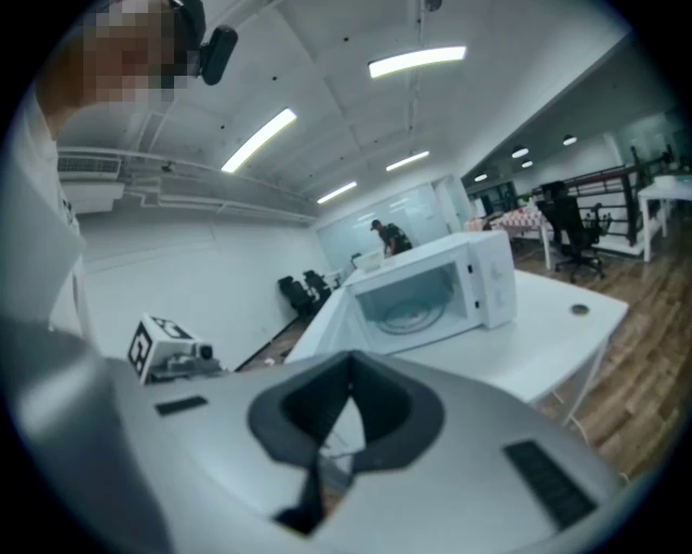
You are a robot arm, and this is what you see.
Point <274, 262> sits 3.75 metres from the camera.
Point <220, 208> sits 2.40 metres from the camera.
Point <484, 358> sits 0.29 metres from the camera.
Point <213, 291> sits 2.23 metres from the camera.
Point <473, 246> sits 0.33 metres from the camera.
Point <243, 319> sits 2.57 metres from the camera.
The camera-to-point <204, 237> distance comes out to 2.33 metres.
